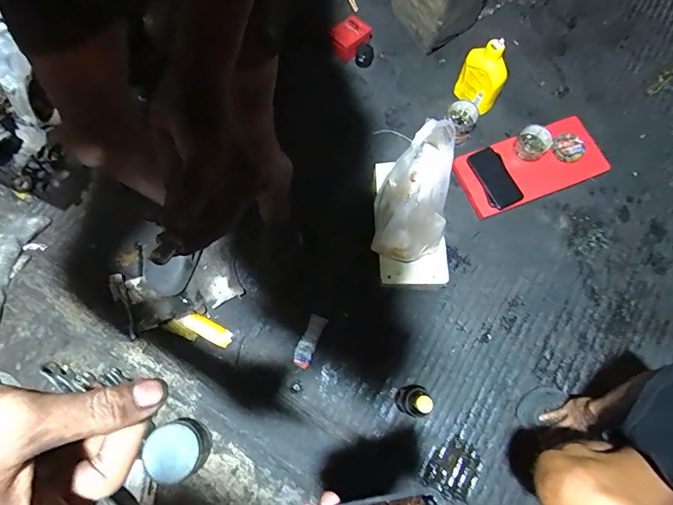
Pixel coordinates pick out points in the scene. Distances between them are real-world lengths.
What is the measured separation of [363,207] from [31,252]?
84.4 cm

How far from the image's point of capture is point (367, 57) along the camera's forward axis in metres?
1.18

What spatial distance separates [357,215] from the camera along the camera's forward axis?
1.18 meters

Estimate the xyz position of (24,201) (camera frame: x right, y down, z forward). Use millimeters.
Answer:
(-808, -132, 1042)

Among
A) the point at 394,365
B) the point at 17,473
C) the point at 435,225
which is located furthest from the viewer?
the point at 394,365

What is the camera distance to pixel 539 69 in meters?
1.11

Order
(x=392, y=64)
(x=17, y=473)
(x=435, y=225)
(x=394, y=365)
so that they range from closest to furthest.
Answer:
(x=17, y=473) < (x=435, y=225) < (x=394, y=365) < (x=392, y=64)

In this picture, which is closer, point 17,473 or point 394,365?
point 17,473

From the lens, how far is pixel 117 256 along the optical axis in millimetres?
1006

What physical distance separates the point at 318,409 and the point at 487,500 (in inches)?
15.60

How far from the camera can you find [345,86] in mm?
1172

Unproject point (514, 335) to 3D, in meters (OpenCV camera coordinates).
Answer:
(0.413, 0.192, 0.931)

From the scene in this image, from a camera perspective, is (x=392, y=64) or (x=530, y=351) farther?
(x=392, y=64)

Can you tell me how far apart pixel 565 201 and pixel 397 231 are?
486 millimetres

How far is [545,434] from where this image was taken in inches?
32.60

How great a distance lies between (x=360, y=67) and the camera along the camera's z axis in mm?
1170

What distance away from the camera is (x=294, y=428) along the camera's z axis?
870 millimetres

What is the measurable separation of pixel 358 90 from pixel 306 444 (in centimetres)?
93.4

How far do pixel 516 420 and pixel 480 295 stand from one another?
0.28 m

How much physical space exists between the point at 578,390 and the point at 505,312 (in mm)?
224

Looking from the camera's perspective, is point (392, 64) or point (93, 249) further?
point (392, 64)

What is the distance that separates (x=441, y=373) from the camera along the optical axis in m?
0.91

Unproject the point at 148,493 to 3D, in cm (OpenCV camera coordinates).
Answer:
(-37.6, 48.1, 80.5)
